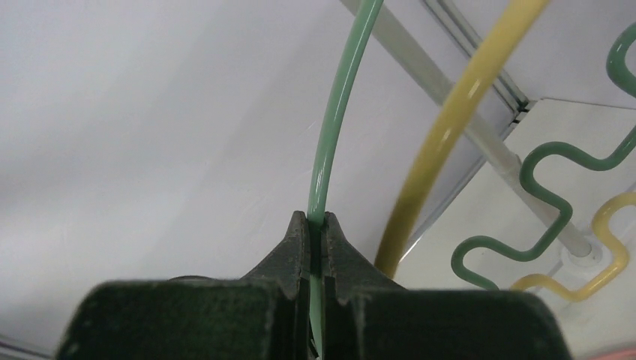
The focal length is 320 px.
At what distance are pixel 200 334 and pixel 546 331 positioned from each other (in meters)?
0.03

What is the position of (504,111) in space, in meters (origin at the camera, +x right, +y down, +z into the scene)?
(0.421, -0.158, 0.736)

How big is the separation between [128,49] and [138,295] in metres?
0.60

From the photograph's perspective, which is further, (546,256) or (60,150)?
(60,150)

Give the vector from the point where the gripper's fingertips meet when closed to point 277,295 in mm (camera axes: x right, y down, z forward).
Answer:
(-3, -3, -112)

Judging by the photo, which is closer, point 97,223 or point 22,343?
point 97,223

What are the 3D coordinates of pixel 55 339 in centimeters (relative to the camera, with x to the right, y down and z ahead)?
(-54.8, 32.9, 66.2)

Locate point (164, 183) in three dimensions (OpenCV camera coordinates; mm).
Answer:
(-294, 6, 606)

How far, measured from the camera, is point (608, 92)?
51.6cm

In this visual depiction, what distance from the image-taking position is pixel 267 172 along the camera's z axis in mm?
651

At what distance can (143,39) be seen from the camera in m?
0.52

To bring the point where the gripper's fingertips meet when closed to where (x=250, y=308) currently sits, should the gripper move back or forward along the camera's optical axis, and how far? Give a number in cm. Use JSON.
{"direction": "back", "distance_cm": 11.7}

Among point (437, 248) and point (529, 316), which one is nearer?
point (529, 316)

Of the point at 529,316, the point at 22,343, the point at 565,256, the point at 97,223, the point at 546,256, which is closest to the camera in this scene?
the point at 529,316

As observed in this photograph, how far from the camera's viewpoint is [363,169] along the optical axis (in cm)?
70.4

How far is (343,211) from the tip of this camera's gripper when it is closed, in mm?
584

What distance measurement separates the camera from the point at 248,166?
0.64m

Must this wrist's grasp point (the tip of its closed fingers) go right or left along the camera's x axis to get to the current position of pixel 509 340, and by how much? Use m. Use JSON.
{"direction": "right", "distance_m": 0.020}

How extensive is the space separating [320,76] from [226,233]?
37.2 cm

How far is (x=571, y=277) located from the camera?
43.3cm

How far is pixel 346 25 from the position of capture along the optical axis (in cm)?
59.0

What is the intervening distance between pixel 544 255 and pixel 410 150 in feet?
1.06

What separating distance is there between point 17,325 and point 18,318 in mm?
16

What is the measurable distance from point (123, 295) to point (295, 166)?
2.069 feet

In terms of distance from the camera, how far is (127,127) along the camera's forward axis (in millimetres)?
555

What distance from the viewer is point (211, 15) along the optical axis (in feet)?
1.74

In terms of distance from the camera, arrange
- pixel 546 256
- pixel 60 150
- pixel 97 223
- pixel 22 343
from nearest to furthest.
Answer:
pixel 546 256, pixel 60 150, pixel 97 223, pixel 22 343
